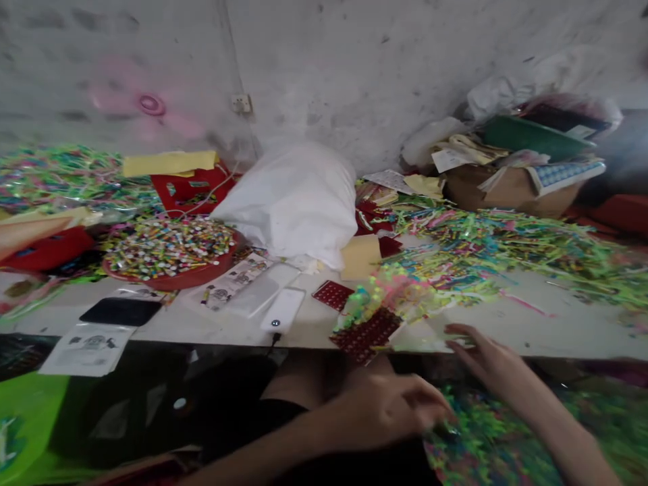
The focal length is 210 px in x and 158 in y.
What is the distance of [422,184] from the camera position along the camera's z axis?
1127 mm

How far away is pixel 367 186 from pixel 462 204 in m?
0.49

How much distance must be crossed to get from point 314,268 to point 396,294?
0.28 m

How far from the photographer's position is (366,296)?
426mm

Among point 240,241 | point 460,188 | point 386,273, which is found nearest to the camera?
point 386,273

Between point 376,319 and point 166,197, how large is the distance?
98.8 centimetres

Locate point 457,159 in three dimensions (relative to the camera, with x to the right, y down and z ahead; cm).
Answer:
(53.5, -44.3, 86.0)

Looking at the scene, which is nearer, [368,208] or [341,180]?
[341,180]

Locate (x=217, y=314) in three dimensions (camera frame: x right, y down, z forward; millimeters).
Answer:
(-274, 243, 541)

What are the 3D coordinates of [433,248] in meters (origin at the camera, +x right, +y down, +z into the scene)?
(0.431, 0.029, 0.847)

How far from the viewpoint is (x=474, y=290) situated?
2.092 ft

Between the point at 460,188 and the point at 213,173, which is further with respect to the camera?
the point at 460,188

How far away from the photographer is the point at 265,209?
628 millimetres

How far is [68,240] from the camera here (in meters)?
0.68

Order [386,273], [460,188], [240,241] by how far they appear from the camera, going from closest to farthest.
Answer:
1. [386,273]
2. [240,241]
3. [460,188]

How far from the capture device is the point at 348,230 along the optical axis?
2.313ft

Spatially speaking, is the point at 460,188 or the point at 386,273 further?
the point at 460,188

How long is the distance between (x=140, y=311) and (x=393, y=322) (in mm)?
657

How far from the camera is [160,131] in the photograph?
1136 mm

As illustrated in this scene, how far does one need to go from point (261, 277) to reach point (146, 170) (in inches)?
24.83

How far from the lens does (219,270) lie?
2.017 feet

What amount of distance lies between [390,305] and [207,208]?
3.071ft

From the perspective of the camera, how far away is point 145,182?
49.03 inches
